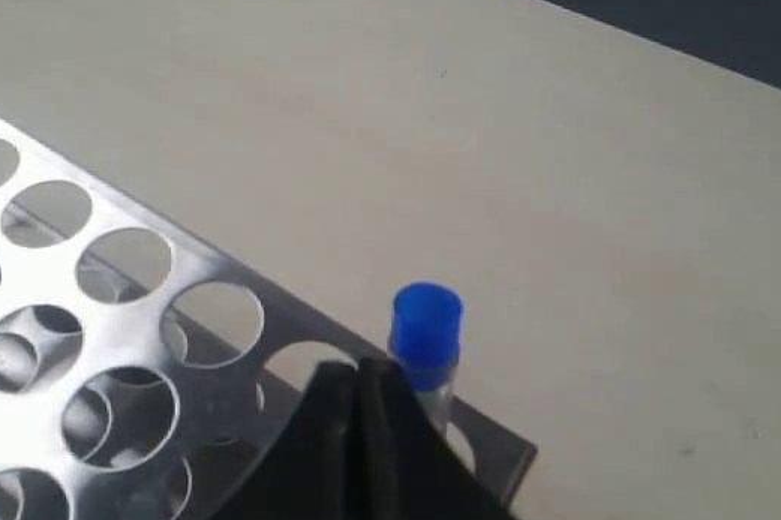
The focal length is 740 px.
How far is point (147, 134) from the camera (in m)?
0.326
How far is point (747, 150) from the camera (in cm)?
34.2
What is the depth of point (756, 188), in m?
0.325
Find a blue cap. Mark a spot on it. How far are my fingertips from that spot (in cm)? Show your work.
Where the fingertips would meet: at (357, 411), depth ≈ 12.0 cm
Blue cap: at (427, 310), depth ≈ 11.8 cm
Ahead = object depth - fingertip depth = 11.8 - 12.0 = -0.2 cm
Right of the fingertips ≈ 1.1 cm
Down from the fingertips ≈ -1.7 cm
Straight-line distance = √(ahead² + right² + down²) = √((-0.2)² + 1.1² + (-1.7)²) = 2.0 cm
